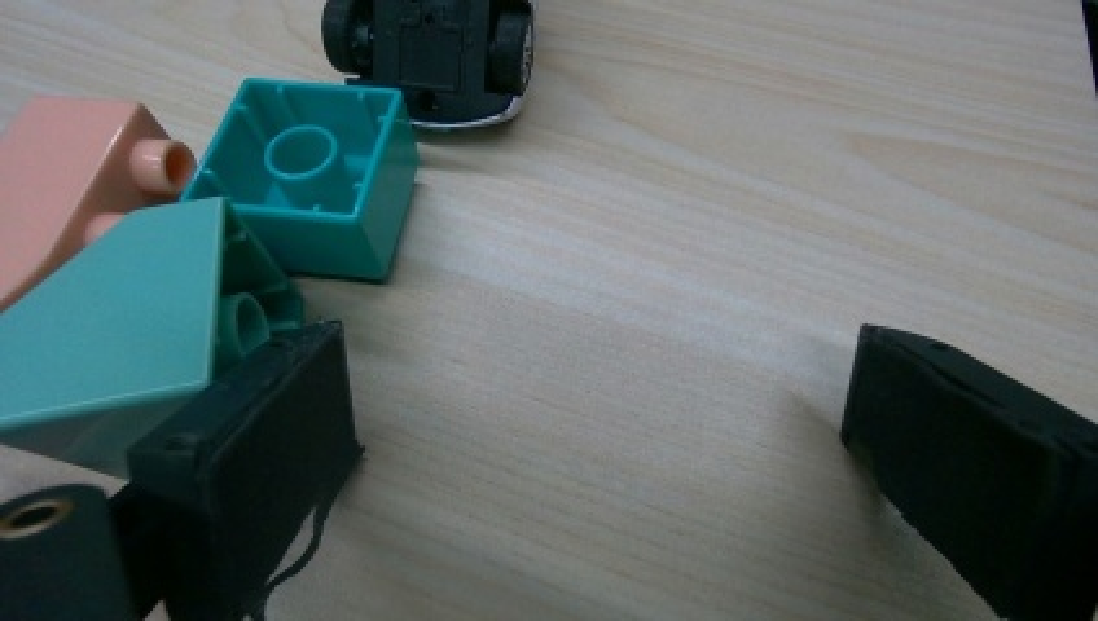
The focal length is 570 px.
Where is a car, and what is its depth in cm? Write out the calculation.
Position in the image: (428, 42)
Endpoints: (332, 64), (532, 64)
Size in pixels = 532 - 332 = 200 px
Actual size ~ 4.4 cm
Depth = focal length * actual size / size in pixels = 570 * 4.4 / 200 = 12.5 cm
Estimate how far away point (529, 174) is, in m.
0.13
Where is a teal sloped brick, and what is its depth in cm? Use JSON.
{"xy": [115, 340], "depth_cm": 7.4}
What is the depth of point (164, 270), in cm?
7.9
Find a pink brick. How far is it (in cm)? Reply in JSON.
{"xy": [63, 182], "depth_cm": 8.6}
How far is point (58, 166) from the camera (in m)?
0.09
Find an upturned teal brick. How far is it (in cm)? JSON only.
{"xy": [319, 174], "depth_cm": 10.0}
